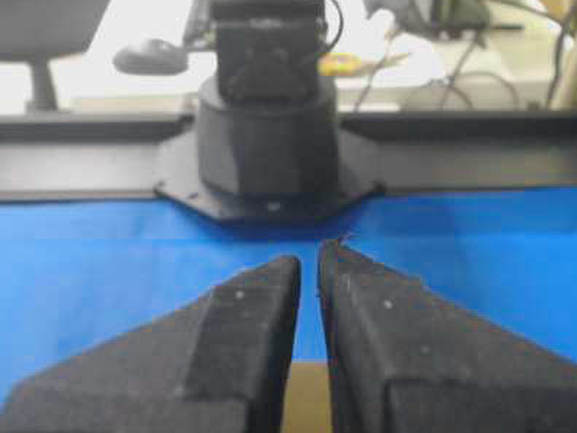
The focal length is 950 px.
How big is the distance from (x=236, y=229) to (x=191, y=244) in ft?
0.140

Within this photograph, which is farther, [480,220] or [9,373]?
[480,220]

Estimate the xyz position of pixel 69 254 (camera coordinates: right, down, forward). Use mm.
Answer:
(-175, 30, 753)

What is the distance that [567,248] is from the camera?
768 mm

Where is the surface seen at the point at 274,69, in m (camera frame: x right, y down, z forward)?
(-0.011, -0.115, 0.746)

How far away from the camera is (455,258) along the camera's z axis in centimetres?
75.3

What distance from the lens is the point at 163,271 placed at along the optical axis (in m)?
0.728

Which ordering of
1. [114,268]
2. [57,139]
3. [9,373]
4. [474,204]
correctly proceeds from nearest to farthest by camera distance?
[9,373]
[114,268]
[474,204]
[57,139]

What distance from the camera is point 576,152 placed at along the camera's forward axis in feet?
3.078

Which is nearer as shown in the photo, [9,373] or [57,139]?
[9,373]

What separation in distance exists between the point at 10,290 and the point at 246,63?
0.251m

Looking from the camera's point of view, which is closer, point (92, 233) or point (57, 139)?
point (92, 233)

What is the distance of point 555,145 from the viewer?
95.3 centimetres

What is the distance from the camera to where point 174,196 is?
82.3 centimetres

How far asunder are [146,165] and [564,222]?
38.3 cm

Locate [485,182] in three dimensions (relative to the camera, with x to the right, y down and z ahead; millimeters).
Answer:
(181, -31, 876)

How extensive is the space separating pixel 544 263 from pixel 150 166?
14.65 inches

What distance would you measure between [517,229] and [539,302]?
112 millimetres

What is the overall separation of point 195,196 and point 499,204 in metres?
0.265

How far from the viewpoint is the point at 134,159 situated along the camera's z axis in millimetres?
914

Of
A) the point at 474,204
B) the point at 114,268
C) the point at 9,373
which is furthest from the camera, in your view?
the point at 474,204

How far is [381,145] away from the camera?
952 millimetres

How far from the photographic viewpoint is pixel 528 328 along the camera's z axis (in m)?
0.665
